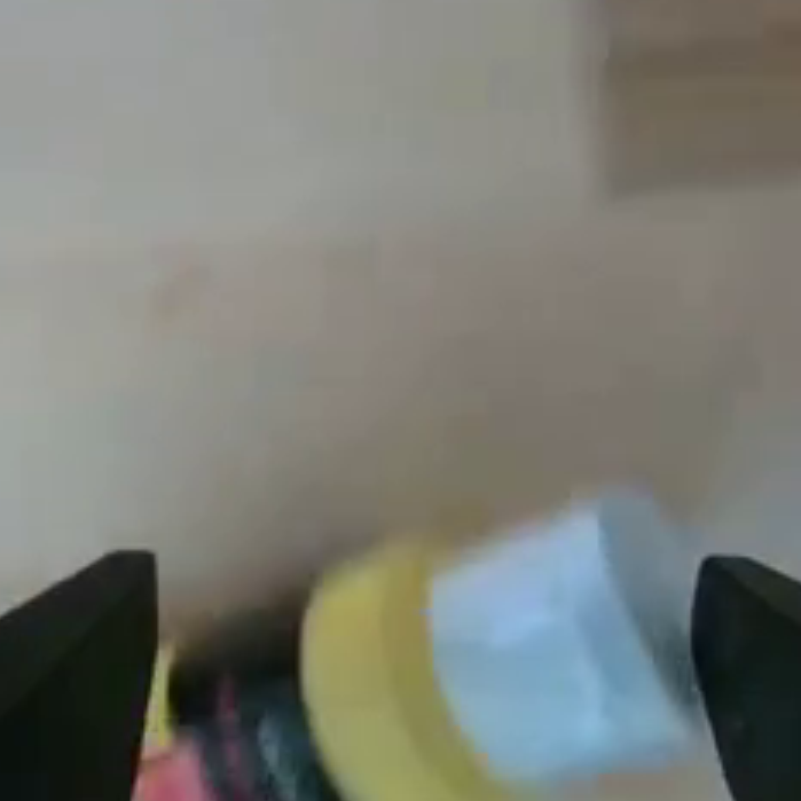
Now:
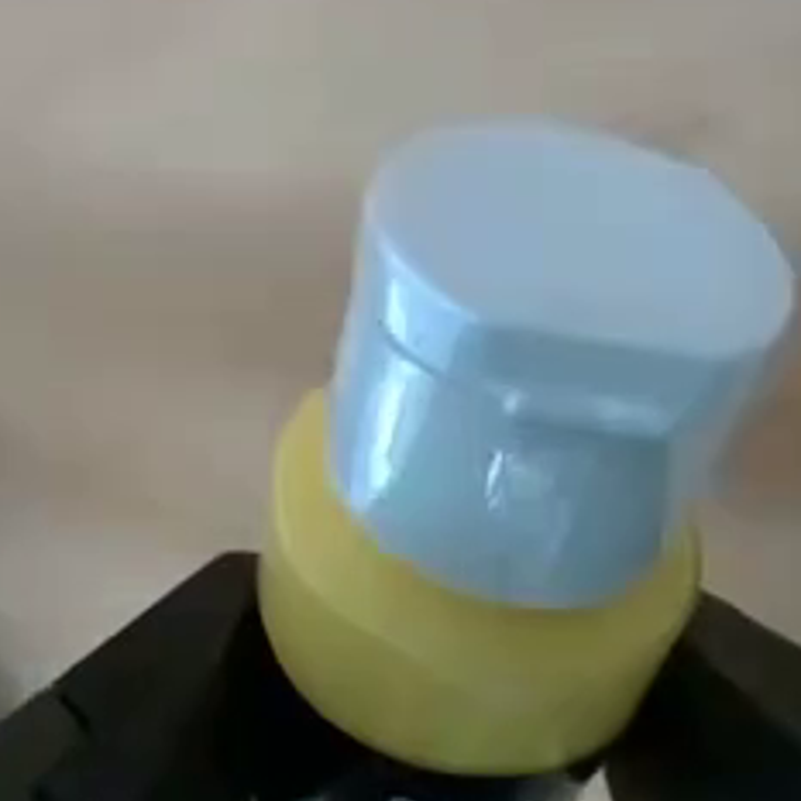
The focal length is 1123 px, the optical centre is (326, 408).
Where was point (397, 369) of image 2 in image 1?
moved
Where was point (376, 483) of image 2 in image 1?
moved
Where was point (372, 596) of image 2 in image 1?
moved
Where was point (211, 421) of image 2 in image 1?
out of view
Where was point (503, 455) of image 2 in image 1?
moved
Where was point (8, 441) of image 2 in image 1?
out of view
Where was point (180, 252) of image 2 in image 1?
out of view
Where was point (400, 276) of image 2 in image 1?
moved
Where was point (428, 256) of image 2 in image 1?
moved
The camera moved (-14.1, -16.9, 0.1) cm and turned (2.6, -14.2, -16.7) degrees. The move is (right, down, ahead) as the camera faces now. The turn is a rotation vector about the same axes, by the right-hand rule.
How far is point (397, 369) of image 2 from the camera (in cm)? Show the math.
In image 1: it moved, so can't triangulate
Estimated depth ≈ 6.9 cm
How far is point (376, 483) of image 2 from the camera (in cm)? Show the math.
In image 1: it moved, so can't triangulate
Estimated depth ≈ 7.5 cm
